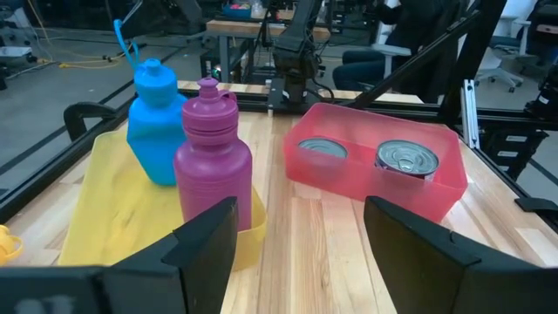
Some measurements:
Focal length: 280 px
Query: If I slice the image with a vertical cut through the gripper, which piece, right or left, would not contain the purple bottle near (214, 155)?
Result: right
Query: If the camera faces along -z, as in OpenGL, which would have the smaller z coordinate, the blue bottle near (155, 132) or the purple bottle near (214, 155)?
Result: the blue bottle
